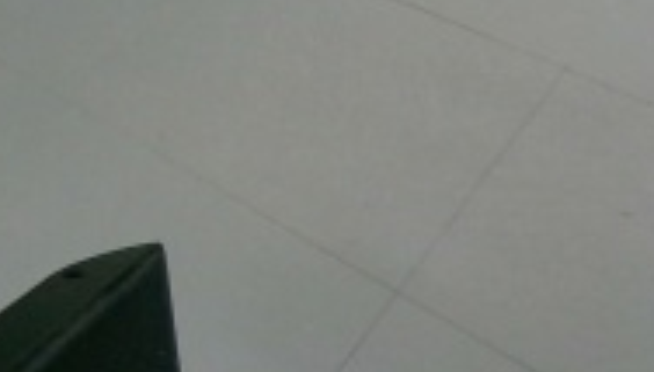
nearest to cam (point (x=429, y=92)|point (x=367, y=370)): point (x=367, y=370)
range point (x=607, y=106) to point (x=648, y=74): 1.8 cm
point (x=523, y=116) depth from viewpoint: 22.7 cm
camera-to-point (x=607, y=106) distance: 22.2 cm
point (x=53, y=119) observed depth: 27.4 cm
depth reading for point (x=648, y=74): 22.4 cm
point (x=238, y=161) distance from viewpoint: 24.5 cm
